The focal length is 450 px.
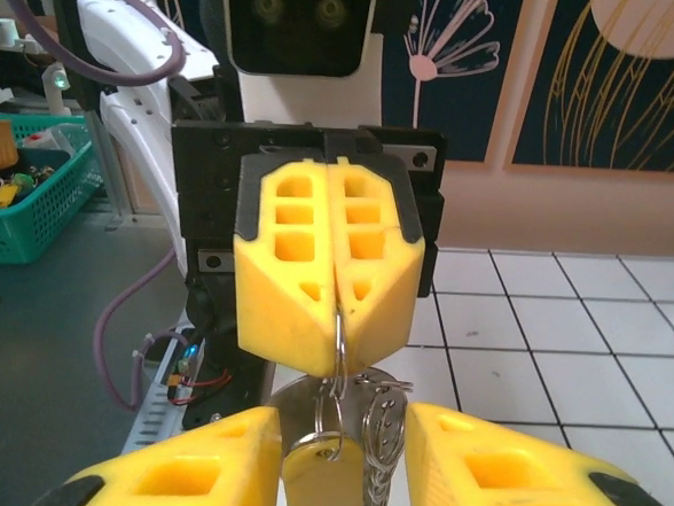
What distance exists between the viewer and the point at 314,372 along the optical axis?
0.107 m

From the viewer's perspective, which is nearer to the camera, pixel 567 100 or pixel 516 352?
pixel 516 352

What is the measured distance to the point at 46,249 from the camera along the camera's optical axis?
658mm

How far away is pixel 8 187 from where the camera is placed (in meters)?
0.594

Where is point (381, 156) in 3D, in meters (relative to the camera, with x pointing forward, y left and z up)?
(0.146, -0.014, 0.031)

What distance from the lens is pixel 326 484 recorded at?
12.8 cm

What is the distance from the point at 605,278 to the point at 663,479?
313mm

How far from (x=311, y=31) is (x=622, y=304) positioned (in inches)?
24.95

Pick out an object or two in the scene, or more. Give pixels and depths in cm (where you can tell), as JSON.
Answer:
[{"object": "keys", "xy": [384, 457], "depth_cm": 12.9}, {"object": "thin steel-wire keyring", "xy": [338, 378]}]

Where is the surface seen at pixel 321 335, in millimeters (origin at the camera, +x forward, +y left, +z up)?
(101, 3, -18)

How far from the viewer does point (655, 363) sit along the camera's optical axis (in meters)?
0.529

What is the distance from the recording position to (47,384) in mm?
471

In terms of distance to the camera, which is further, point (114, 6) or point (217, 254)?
point (114, 6)

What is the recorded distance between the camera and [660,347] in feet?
1.803

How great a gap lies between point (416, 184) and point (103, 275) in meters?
0.567

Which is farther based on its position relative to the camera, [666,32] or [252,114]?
[666,32]

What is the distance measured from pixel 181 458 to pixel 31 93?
1.418m

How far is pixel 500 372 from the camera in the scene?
1.674 feet
